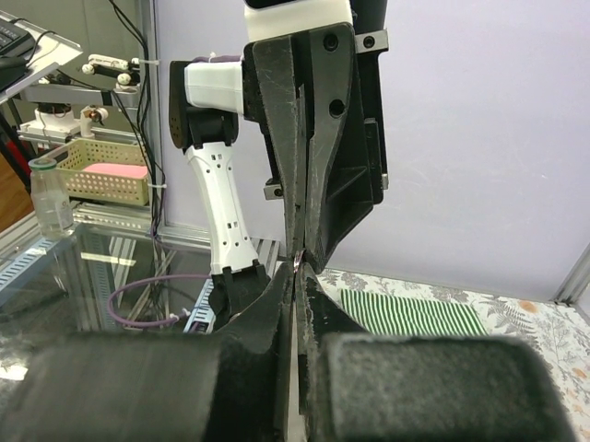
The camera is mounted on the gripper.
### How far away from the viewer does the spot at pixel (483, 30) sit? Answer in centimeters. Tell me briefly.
The depth of the spot at pixel (483, 30) is 63.2 centimeters.

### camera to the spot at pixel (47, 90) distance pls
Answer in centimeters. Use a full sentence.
Measured from the camera, the spot at pixel (47, 90) is 67.6 centimeters away.

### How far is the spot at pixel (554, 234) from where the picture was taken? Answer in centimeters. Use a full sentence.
The distance between the lens and the spot at pixel (554, 234) is 81.6 centimeters.

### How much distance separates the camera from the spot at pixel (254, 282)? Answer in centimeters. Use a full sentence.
From the lens, the spot at pixel (254, 282) is about 54.1 centimeters away.

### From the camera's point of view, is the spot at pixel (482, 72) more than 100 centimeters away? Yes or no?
No.

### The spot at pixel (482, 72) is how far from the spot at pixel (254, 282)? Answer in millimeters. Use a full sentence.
A straight line from the spot at pixel (254, 282) to the spot at pixel (482, 72) would be 565 millimeters long.

